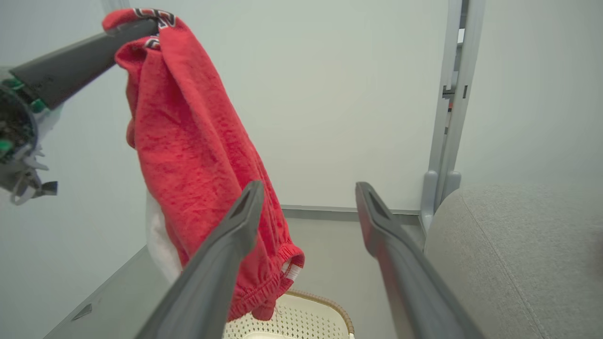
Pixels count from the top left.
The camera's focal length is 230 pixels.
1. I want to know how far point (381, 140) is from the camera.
Point (381, 140) sits about 72.4 centimeters away.
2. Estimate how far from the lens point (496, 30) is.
It's about 54.0 centimeters away.
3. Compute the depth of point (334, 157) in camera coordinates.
The camera is 78.2 centimeters from point (334, 157).
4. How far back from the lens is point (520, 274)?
Maybe 26.7 centimeters.
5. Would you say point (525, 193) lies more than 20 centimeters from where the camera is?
Yes.
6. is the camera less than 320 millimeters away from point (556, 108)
No.
